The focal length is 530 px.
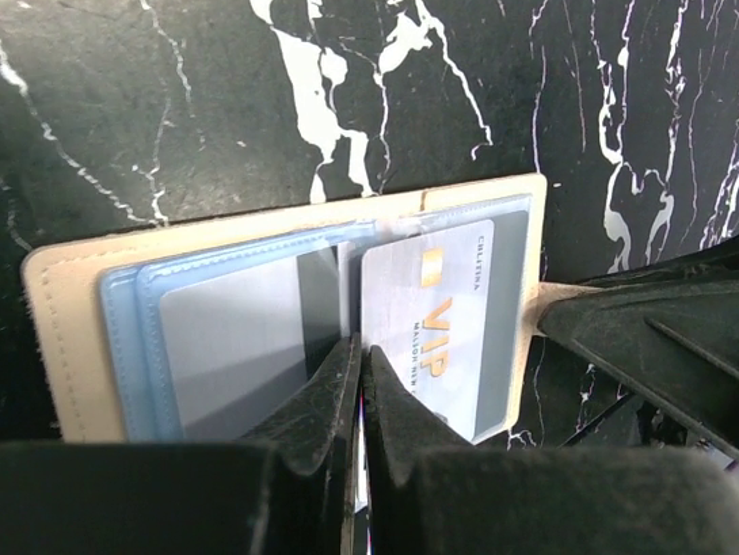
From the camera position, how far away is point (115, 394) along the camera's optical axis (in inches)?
4.48

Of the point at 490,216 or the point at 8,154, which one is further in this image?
the point at 490,216

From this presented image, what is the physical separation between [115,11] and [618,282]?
0.181 m

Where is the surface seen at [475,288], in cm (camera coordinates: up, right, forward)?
(-0.4, 3.5, 17.8)

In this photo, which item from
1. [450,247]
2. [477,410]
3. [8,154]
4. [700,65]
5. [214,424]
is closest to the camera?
[8,154]

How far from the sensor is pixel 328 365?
0.408 feet

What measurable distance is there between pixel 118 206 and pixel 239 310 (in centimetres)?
3.5

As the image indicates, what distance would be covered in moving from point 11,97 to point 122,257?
0.034m

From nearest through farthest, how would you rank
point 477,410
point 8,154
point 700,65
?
point 8,154 < point 477,410 < point 700,65

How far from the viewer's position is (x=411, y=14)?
141 millimetres

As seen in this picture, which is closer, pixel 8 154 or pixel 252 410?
pixel 8 154

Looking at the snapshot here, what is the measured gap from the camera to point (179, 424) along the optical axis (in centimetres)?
12.2

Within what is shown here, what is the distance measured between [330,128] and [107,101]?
0.052 meters

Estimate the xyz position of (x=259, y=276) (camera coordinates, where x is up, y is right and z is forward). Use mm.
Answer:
(0, -26, 128)

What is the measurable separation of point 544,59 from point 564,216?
61 mm

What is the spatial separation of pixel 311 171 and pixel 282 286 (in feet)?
0.098

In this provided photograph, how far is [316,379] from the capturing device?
11.4 cm

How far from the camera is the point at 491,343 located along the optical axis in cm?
19.1

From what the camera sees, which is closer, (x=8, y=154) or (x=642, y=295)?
(x=8, y=154)

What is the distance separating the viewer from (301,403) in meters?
0.099

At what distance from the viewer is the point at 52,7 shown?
0.309 ft

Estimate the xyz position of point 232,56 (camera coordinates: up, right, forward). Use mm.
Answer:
(48, -30, 116)

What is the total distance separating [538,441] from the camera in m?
0.245
